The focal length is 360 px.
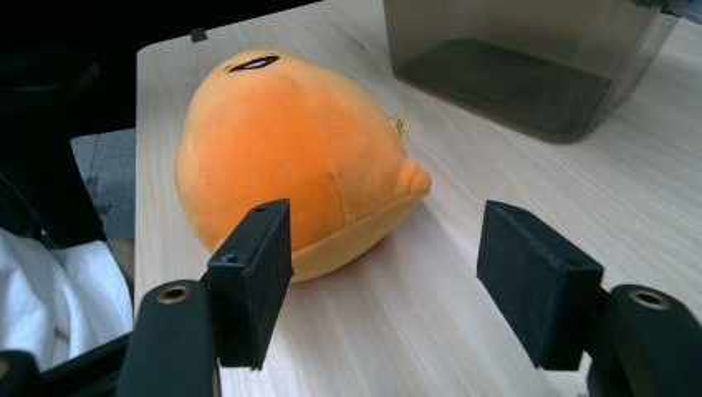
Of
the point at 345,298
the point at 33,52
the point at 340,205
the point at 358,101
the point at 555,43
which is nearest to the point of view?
the point at 340,205

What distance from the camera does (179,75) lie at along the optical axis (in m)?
0.43

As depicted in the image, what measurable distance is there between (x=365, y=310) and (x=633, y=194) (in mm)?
194

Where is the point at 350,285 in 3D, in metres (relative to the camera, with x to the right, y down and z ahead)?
(0.000, 0.051, 0.211)

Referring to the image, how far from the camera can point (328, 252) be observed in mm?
170

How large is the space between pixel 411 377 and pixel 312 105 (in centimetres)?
13.9

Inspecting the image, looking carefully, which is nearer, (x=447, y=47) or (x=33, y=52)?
(x=447, y=47)

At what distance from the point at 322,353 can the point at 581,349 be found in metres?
0.14

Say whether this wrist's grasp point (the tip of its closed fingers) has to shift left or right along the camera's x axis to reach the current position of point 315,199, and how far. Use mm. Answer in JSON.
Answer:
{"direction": "left", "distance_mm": 24}

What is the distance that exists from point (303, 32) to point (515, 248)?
0.47 meters

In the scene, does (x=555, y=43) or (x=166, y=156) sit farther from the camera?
(x=166, y=156)

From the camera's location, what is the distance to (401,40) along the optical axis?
332mm

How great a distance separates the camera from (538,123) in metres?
0.28

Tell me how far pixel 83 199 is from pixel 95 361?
0.52 m

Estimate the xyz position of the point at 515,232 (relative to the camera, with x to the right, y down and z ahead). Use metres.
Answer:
(0.039, 0.008, 0.086)

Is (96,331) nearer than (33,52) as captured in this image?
Yes

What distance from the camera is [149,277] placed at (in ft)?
0.75

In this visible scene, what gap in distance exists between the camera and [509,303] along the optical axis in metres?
0.09

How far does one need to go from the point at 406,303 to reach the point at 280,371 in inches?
2.94

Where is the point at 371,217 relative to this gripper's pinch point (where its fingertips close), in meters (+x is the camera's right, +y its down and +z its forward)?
(0.001, 0.003, 0.059)

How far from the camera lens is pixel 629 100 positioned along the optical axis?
0.31 metres

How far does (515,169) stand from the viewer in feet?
0.86

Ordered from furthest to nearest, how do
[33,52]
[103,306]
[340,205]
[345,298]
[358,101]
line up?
[33,52] → [103,306] → [345,298] → [358,101] → [340,205]

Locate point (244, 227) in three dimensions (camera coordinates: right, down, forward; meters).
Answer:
(-0.025, 0.007, 0.085)

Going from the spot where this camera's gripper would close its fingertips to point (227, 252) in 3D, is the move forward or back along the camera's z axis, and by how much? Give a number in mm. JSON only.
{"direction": "back", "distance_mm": 39}

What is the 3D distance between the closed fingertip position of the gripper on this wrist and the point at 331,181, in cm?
5.0

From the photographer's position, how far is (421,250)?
0.731 feet
